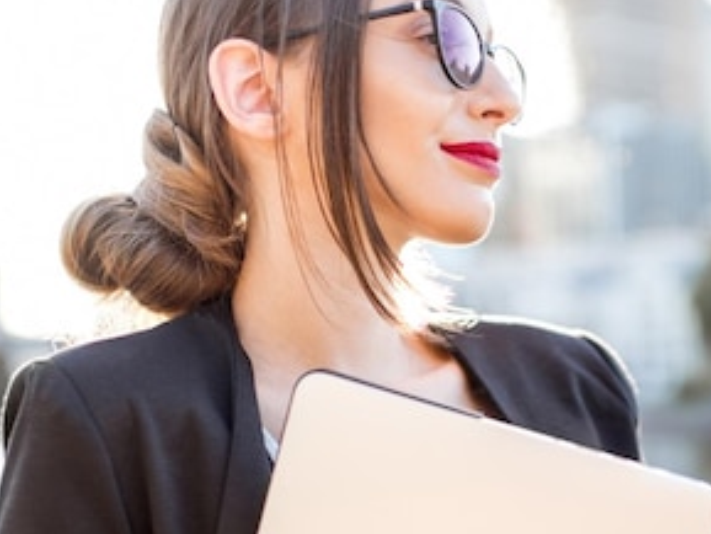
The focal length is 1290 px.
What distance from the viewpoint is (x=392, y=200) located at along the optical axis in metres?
1.04

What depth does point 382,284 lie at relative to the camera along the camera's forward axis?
41.6 inches

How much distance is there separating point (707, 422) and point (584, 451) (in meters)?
52.3

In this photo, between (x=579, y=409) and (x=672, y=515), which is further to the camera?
(x=579, y=409)

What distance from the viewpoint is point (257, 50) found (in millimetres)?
1035

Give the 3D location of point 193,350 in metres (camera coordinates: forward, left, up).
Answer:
(1.01, 0.12, -0.06)

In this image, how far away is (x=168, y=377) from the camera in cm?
98

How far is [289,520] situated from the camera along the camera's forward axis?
82 centimetres

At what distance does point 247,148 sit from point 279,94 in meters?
0.08

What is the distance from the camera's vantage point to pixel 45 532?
0.90 meters

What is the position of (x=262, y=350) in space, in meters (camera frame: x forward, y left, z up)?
(1.08, 0.08, -0.07)

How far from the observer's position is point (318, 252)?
1072mm

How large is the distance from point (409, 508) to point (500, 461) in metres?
0.07

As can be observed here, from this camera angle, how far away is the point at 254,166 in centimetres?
110

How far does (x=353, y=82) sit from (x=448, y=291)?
0.97ft

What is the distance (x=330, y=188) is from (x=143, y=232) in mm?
168

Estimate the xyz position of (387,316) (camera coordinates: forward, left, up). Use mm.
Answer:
(1070, -27, -41)

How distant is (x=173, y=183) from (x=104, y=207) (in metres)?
0.07

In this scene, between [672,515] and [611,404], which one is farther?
[611,404]

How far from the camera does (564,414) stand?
115cm

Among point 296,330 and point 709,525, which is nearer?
point 709,525
